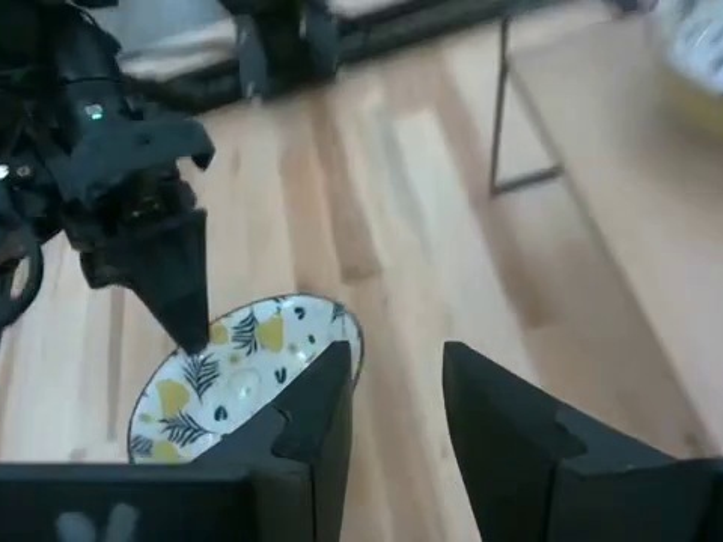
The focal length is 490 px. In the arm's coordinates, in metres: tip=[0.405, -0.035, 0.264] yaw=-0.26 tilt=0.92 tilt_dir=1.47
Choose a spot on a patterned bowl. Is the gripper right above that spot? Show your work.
Patterned bowl: pixel (208, 389)
Going straight down, the gripper lands at: (443, 500)
Error right in the picture ≈ -0.174 m
Error up in the picture ≈ 0.079 m
Picture right, in the arm's axes = (cos(yaw), sin(yaw)) = (cos(-0.26), sin(-0.26)) = (0.966, -0.257)
Picture up, in the arm's axes = (-sin(yaw), cos(yaw)) = (0.257, 0.966)
Move = error right × picture right + error up × picture up = -0.174 × (0.966, -0.257) + 0.079 × (0.257, 0.966) = (-0.148, 0.121) m
Goal = tip + move = (0.405, -0.035) + (-0.148, 0.121) = (0.257, 0.086) m
Distance to move = √((-0.148)² + 0.121²) = 0.191 m
Lined up (within 0.02 m)? 0.191 ≥ 0.02, so no
